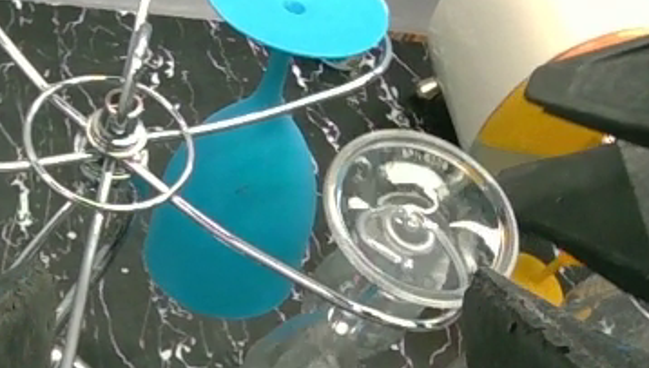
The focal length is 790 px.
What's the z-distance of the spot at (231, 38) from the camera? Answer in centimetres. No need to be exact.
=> About 80 cm.
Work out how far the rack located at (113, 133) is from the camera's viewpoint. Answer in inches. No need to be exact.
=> About 10 in.
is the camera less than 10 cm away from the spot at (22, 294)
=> No.
